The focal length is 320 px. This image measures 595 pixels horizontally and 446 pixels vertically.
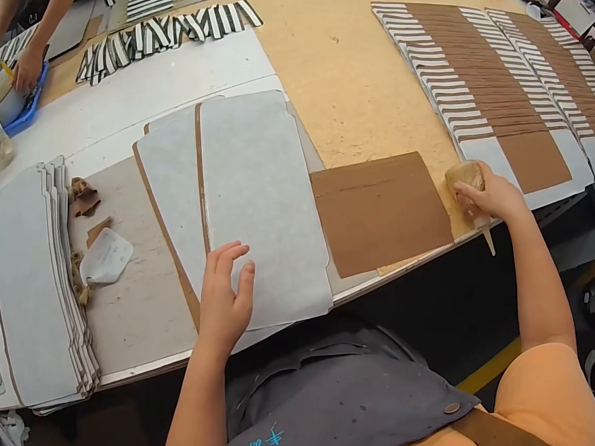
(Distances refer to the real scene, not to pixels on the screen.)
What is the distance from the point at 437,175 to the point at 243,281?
38.1 cm

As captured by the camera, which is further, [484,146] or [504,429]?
[484,146]

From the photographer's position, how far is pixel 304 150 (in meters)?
0.538

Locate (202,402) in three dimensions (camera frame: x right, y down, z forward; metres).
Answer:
(-0.110, 0.202, 0.308)

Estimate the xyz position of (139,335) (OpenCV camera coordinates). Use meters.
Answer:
(-0.247, 0.173, 0.428)

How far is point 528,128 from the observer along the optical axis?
563 mm

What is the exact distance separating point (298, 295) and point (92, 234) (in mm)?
365

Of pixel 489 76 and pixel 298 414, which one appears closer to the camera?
pixel 298 414

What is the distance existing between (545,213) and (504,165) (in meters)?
1.085

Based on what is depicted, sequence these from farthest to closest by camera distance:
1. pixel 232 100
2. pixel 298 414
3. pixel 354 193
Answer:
pixel 232 100
pixel 354 193
pixel 298 414

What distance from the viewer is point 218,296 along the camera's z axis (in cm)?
35.3

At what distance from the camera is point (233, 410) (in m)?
0.431

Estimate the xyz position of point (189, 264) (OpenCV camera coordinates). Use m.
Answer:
(-0.166, 0.064, 0.467)

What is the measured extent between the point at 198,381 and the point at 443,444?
10.26 inches

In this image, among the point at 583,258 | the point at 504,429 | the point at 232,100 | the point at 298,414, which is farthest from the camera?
the point at 583,258

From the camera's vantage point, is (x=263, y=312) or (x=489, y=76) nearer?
(x=263, y=312)

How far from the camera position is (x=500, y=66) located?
2.075 feet

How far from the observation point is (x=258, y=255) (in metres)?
0.471

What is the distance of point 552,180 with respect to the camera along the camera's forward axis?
52.4cm

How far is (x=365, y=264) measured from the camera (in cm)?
46.9

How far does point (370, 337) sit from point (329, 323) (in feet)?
0.327

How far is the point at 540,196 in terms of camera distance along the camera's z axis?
1.668ft

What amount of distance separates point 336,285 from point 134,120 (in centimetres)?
49.9
